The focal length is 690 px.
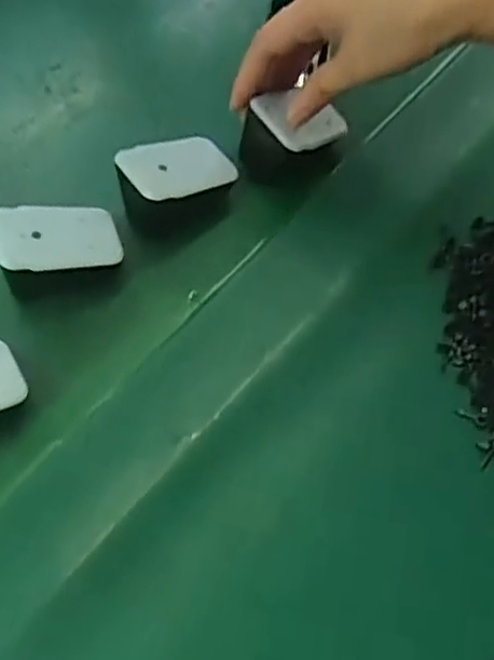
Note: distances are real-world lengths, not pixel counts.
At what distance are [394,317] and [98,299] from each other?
0.566ft

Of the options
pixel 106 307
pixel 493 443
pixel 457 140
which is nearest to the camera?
pixel 493 443

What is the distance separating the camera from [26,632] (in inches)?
12.08

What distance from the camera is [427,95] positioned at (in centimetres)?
51.1

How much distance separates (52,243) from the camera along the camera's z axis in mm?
381

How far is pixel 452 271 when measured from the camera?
421 mm

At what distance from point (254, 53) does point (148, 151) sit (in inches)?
3.15

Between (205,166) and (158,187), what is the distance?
4.4 centimetres

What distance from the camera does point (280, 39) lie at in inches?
15.29

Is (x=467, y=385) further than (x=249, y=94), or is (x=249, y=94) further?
(x=249, y=94)

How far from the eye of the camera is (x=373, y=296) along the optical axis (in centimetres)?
41.3

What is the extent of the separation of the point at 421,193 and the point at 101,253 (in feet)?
0.78

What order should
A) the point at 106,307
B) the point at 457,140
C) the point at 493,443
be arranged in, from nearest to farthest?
the point at 493,443 < the point at 106,307 < the point at 457,140

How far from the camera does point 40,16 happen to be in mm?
995

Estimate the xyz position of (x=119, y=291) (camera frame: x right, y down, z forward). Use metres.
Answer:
(-0.076, -0.023, 0.411)

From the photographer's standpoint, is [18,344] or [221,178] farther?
[221,178]

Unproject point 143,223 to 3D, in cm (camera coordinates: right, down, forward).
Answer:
(-6.4, -6.6, 43.1)

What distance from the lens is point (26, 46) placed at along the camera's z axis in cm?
104.3

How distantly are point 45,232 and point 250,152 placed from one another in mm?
139

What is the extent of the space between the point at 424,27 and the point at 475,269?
13.7 centimetres

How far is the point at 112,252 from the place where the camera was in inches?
15.44

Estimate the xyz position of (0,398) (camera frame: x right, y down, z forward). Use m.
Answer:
(-0.123, 0.034, 0.337)

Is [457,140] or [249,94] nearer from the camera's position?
[249,94]
